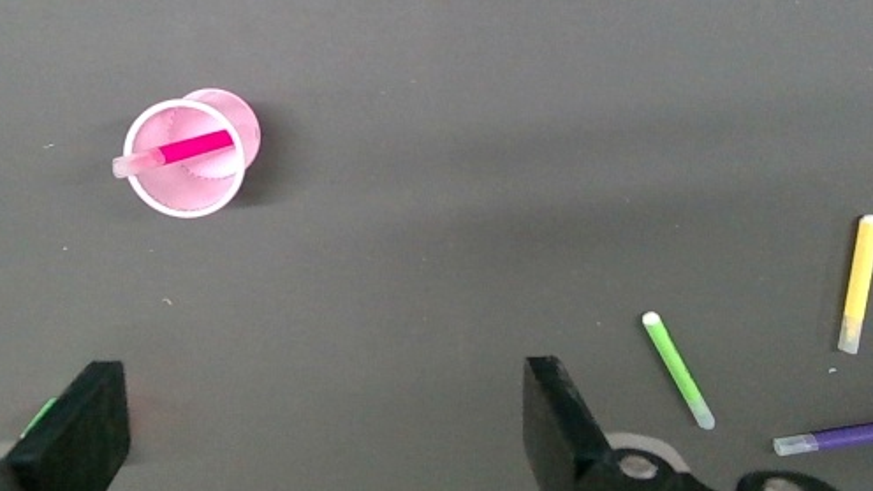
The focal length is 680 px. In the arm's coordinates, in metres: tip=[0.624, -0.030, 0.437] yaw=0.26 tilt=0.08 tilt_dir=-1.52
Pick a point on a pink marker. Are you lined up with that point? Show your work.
Pink marker: pixel (125, 166)
Where the gripper would land: (368, 134)
Offset right in the image ≈ -0.175 m
Offset up in the image ≈ -0.005 m
Image right, in the arm's axes = (cos(yaw), sin(yaw)) = (cos(0.26), sin(0.26)) = (0.966, 0.257)
Image up, in the arm's axes = (-sin(yaw), cos(yaw)) = (-0.257, 0.966)
Move = offset right × image right + offset up × image up = -0.175 × (0.966, 0.257) + (-0.005) × (-0.257, 0.966) = (-0.168, -0.050) m
Goal = tip + move = (0.624, -0.030) + (-0.168, -0.050) = (0.456, -0.080) m
Length of the move = √((-0.168)² + (-0.050)²) = 0.175 m
Lined up (within 0.02 m)? 0.175 ≥ 0.02, so no
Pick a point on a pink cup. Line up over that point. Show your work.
Pink cup: pixel (192, 187)
Where the gripper would land: (368, 134)
Offset right in the image ≈ -0.144 m
Offset up in the image ≈ -0.035 m
Image right, in the arm's axes = (cos(yaw), sin(yaw)) = (cos(0.26), sin(0.26)) = (0.966, 0.257)
Image up, in the arm's axes = (-sin(yaw), cos(yaw)) = (-0.257, 0.966)
Move = offset right × image right + offset up × image up = -0.144 × (0.966, 0.257) + (-0.035) × (-0.257, 0.966) = (-0.130, -0.071) m
Goal = tip + move = (0.624, -0.030) + (-0.130, -0.071) = (0.494, -0.101) m
Length of the move = √((-0.130)² + (-0.071)²) = 0.148 m
Lined up to begin with (within 0.02 m)? 0.148 ≥ 0.02, so no
